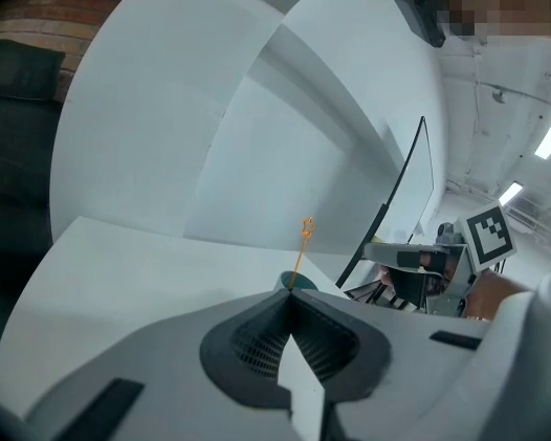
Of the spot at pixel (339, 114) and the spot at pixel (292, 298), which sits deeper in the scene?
The spot at pixel (339, 114)
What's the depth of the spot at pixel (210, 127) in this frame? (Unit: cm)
Approx. 33.5 cm
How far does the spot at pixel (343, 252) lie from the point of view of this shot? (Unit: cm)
Approx. 127.9 cm
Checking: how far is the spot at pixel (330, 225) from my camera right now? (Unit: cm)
Approx. 101.7 cm
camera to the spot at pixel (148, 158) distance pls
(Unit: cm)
Approx. 30.0 cm
